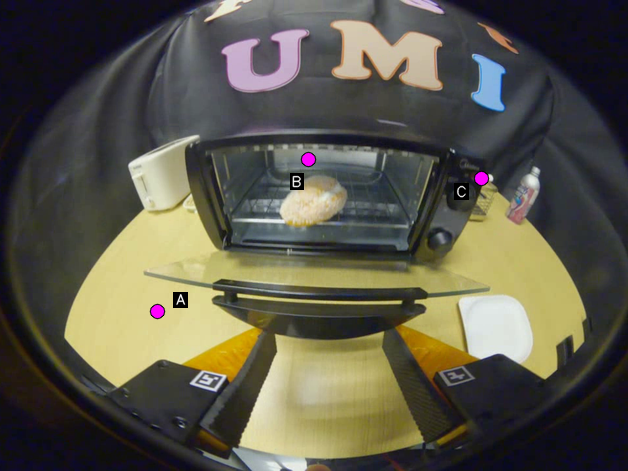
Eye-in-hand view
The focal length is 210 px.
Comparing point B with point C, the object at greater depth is point B.
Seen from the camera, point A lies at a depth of 229 millimeters.
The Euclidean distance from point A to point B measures 438 millimeters.
